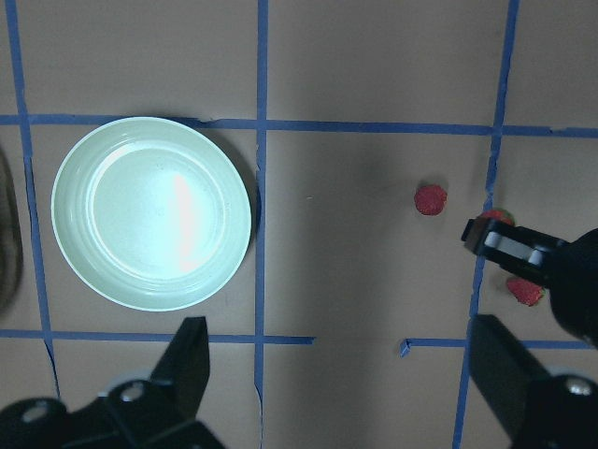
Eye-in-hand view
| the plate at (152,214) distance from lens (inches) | 17.7 |
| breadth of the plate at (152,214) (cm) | 19.4 |
